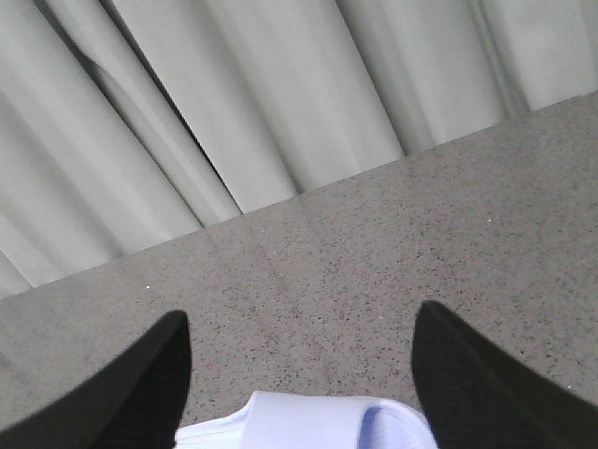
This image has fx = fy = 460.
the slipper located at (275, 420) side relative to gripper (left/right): left
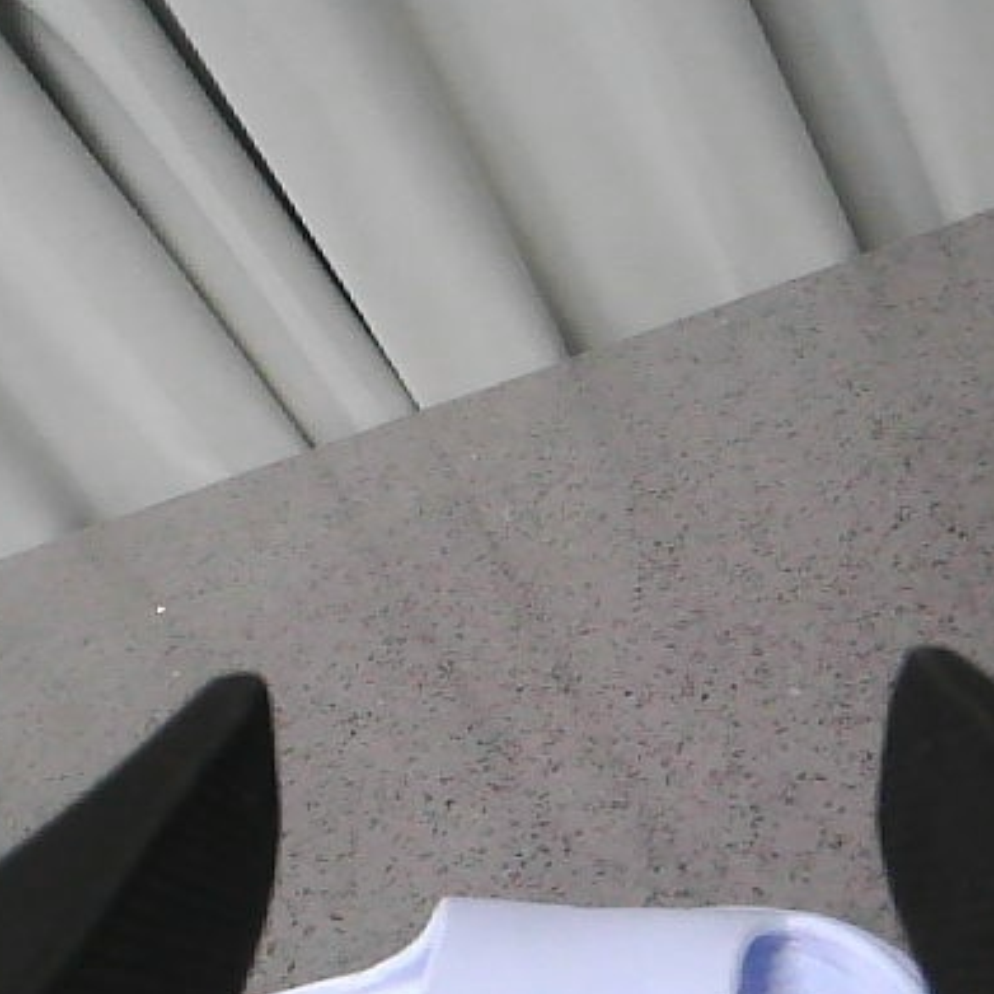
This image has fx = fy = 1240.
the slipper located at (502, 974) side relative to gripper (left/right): left
